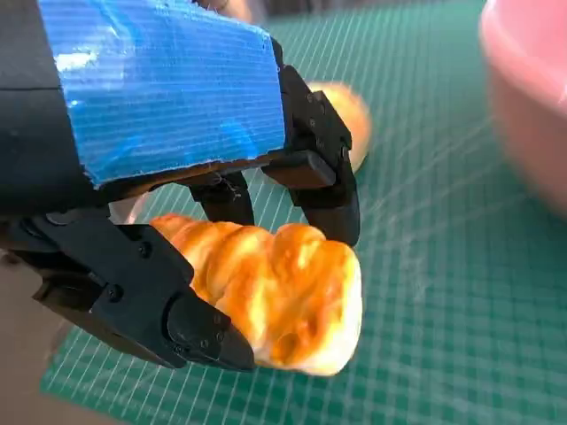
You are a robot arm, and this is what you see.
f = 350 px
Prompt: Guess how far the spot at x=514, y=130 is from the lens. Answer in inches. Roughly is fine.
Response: 6

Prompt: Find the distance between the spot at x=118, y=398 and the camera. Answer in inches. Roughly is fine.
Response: 8

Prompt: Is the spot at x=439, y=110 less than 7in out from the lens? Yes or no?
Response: No

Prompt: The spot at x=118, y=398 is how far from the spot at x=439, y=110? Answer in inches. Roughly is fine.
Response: 11

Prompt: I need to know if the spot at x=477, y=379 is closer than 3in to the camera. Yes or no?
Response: No

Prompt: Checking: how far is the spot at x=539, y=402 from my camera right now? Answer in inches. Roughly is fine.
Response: 6

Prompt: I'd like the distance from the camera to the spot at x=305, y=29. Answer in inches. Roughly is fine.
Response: 15

